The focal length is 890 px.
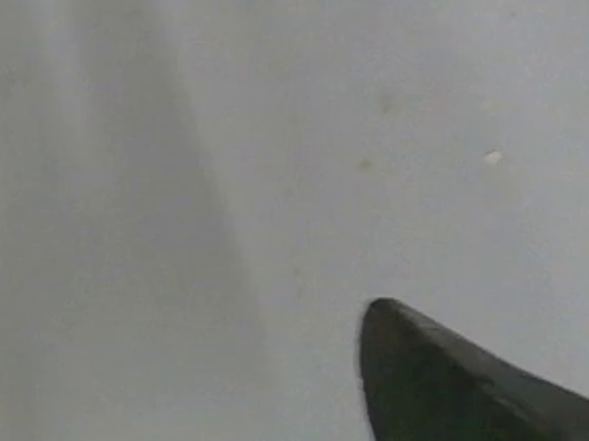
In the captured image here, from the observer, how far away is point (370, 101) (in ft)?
0.89

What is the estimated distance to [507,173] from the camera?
26.6cm

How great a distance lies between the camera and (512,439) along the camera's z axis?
3.83 inches

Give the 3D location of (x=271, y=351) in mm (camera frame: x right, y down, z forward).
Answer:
(-7, 34, 230)

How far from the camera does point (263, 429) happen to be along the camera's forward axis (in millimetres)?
220

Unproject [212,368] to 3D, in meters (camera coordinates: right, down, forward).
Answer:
(-0.021, 0.038, 0.225)

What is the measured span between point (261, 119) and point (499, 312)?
0.08 meters

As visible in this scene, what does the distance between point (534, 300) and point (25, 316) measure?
133 millimetres

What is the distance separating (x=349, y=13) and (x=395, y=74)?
0.03 meters

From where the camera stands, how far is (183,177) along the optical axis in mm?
250

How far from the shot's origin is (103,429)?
21.4 cm

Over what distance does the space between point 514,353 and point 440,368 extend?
12.9cm

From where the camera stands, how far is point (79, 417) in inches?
8.42

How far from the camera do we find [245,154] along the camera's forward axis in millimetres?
256

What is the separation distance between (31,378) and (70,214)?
0.157 ft

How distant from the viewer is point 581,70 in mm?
286

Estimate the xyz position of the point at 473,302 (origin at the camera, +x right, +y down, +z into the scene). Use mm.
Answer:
(45, 21, 245)

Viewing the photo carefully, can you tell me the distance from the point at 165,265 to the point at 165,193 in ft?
0.07
